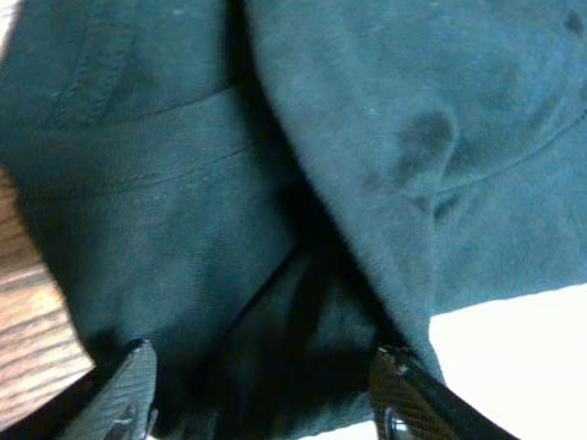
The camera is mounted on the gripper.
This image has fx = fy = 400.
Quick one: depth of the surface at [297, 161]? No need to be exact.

13cm.

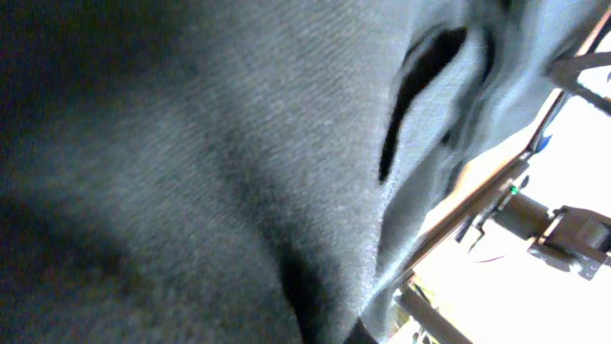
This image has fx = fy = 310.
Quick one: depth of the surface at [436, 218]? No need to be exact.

38cm.

